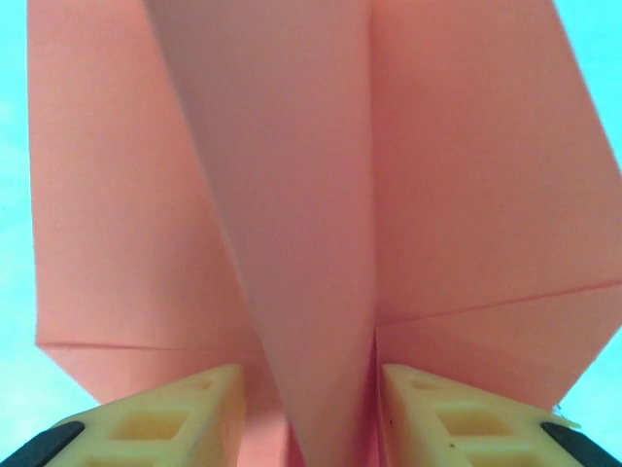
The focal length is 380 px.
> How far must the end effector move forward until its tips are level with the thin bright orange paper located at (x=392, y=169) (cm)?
Estimated 1.7 cm.
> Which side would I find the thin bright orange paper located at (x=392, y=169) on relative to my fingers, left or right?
My answer: right.
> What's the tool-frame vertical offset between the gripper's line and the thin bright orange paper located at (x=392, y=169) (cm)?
Moving 4.8 cm up aligns it.
